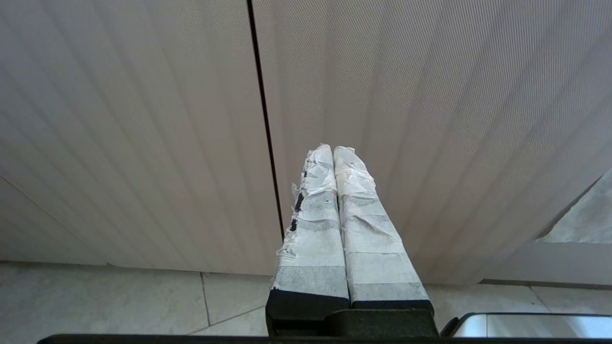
The 3D distance between the tiled floor at x=120, y=300 and the point at x=595, y=183 comes to 36.0 inches.
Comparing the tiled floor at x=120, y=300 and the point at x=244, y=109, the more distant object is the tiled floor at x=120, y=300.
Measured point to point, the point at x=531, y=290 and the point at x=167, y=233 are 31.2 inches apart.
The range from the camera to the point at x=313, y=16 is 9.7 inches.
The point at x=244, y=109 and the point at x=594, y=237 are 23.1 inches apart.
The picture puts the point at x=502, y=228 at a depth of 18.9 inches.
